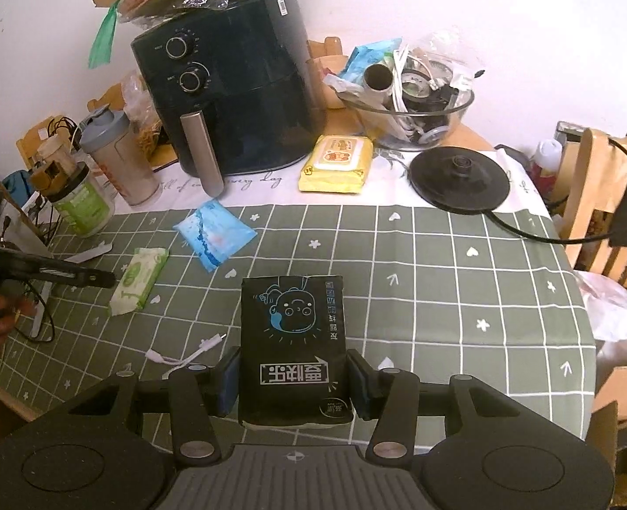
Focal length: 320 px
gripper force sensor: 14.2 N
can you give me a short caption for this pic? a gripper's view of a cluttered table with a kitchen appliance, bottles and small packets.
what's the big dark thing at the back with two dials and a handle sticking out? it looks like an air fryer.
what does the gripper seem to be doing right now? it seems to be gripping or closing in on a black packet with a cartoon face on it.
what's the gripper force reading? 14.2 N
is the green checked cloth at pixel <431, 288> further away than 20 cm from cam Yes
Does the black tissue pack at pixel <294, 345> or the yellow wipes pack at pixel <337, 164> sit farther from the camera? yellow wipes pack
